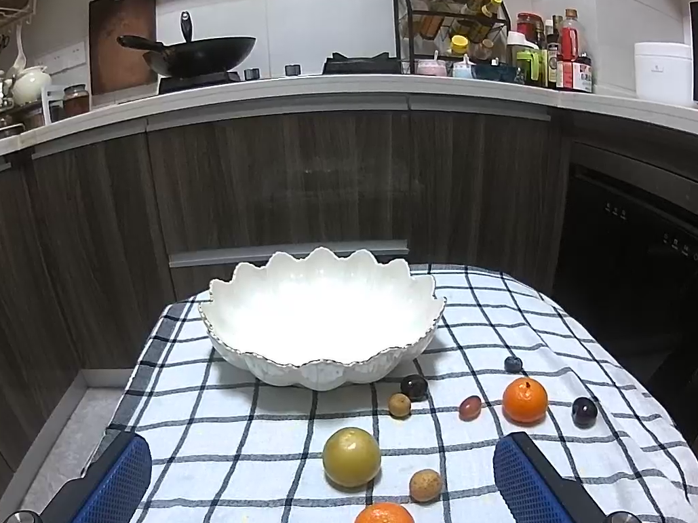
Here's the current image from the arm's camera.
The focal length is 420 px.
Q1. Verify: width of the yellow-green round fruit at (351, 453) > 2 cm? True or false?
A1. True.

Q2. Out of the yellow-green round fruit at (351, 453) and the wooden cutting board, which is closer in?
A2. yellow-green round fruit

Q3. Find the distance between the black wok and the camera. (Unit: cm) Just the number.
A3. 91.8

Q4. dist the black wok at (208, 55) to the wooden cutting board at (117, 67), in cm? Just the number.
A4. 53.6

